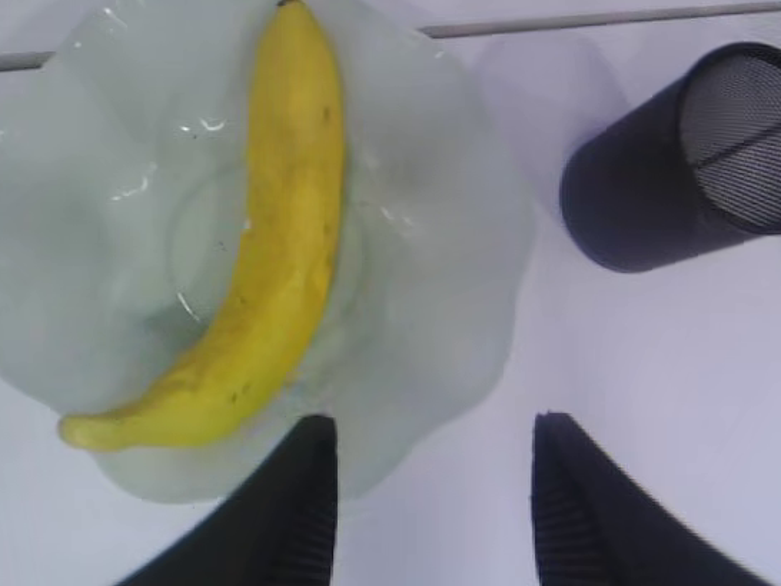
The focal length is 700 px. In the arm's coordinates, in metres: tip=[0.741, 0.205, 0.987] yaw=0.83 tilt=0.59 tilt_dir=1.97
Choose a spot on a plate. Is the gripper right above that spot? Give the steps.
Plate: at (438, 262)
Going straight down, the gripper lands at: (304, 418)
Offset right in the picture ≈ 0.054 m
Offset up in the picture ≈ 0.070 m
Picture right, in the arm's axes = (cos(yaw), sin(yaw)) = (cos(0.83), sin(0.83)) = (0.675, 0.738)
Picture up, in the arm's axes = (-sin(yaw), cos(yaw)) = (-0.738, 0.675)
Move = offset right × picture right + offset up × picture up = 0.054 × (0.675, 0.738) + 0.070 × (-0.738, 0.675) = (-0.015, 0.087) m
New position = tip + move = (0.741, 0.205) + (-0.015, 0.087) = (0.726, 0.292) m
Distance to move = √((-0.015)² + 0.087²) = 0.088 m
Lined up (within 0.02 m)? 0.088 ≥ 0.02, so no
